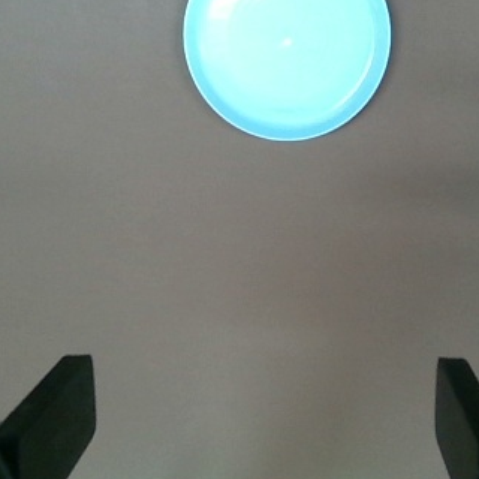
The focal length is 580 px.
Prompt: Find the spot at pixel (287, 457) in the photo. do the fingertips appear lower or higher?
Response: higher

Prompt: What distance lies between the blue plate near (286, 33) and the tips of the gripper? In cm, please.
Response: 40.6 centimeters

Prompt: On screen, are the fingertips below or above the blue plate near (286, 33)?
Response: below

